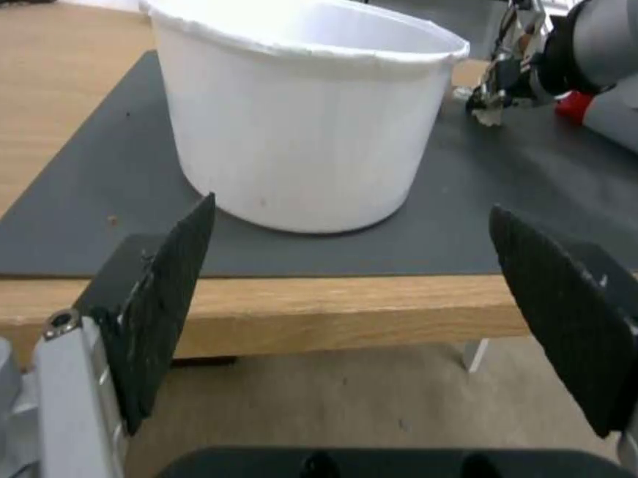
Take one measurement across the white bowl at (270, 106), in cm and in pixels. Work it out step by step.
True span ~ 17.5 cm
Endpoints: (165, 86), (428, 136)
Apparent span = sqrt((428 - 165)**2 + (136 - 86)**2) = 268 px
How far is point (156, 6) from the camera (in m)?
0.188
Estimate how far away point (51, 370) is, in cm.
6.6
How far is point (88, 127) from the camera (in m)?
0.307
